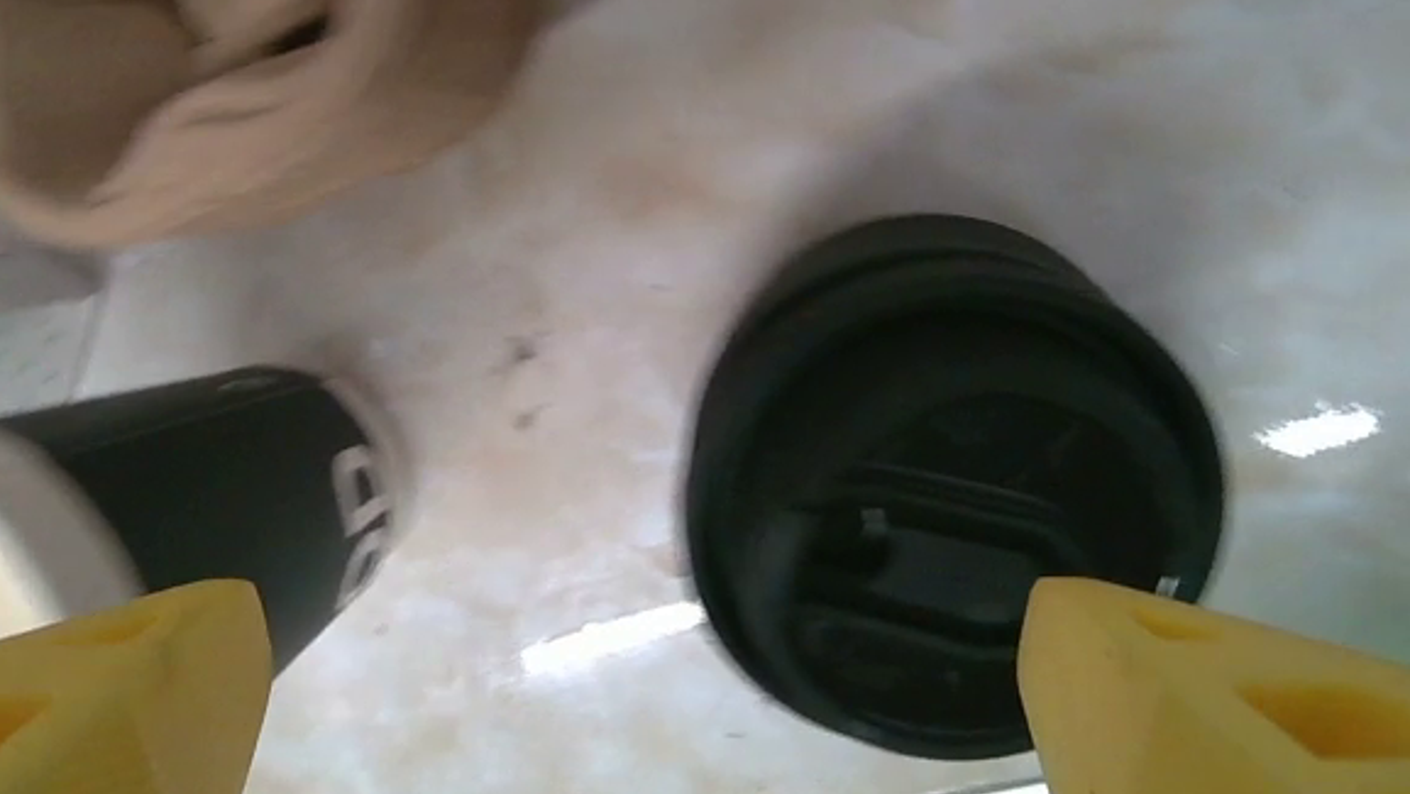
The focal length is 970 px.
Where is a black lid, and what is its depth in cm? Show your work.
Location: (939, 426)
Edge pixels: (749, 673), (1114, 309)
Size in pixels = sqrt((1114 - 749)^2 + (673 - 309)^2) = 515 px
Actual size: about 8.3 cm
Distance from the camera = focal length * actual size / size in pixels = 970 * 8.3 / 515 = 15.6 cm
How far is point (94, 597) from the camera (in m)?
0.145
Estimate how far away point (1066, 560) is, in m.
0.146
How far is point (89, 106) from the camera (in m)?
0.176
